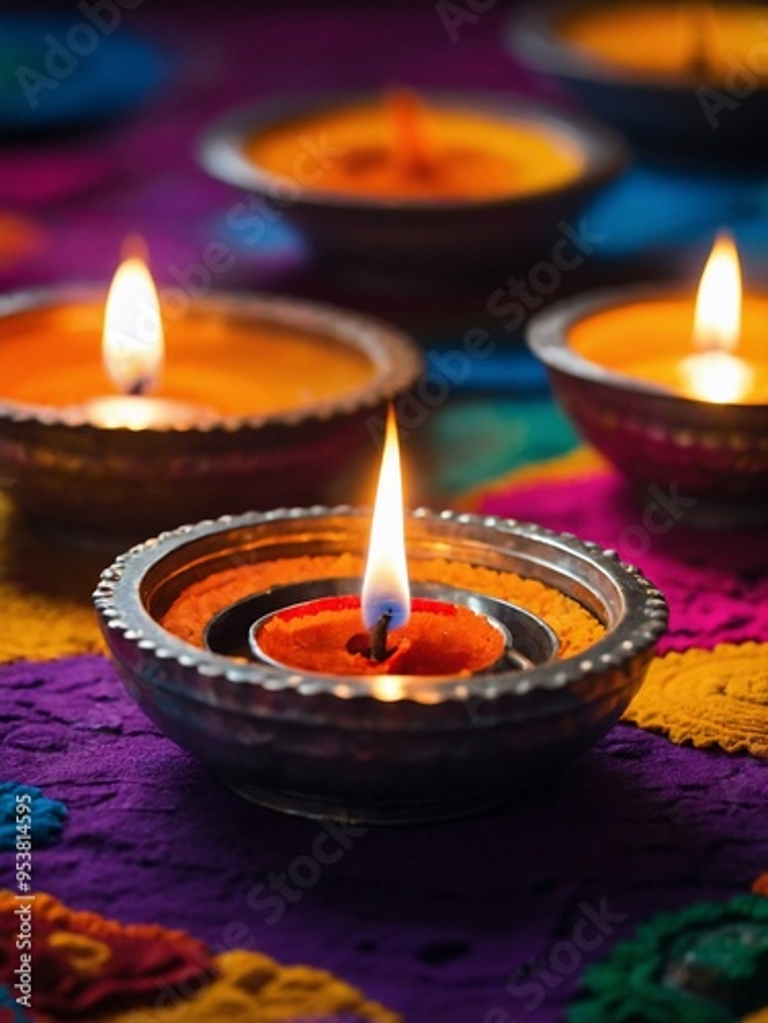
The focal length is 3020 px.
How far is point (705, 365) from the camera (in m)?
0.59
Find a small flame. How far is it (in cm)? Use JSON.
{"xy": [388, 543], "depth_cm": 44.9}
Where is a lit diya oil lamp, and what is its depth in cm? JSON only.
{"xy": [373, 657], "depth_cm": 44.4}
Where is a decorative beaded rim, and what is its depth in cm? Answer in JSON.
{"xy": [209, 665], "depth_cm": 42.5}
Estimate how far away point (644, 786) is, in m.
0.46
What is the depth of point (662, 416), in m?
0.54
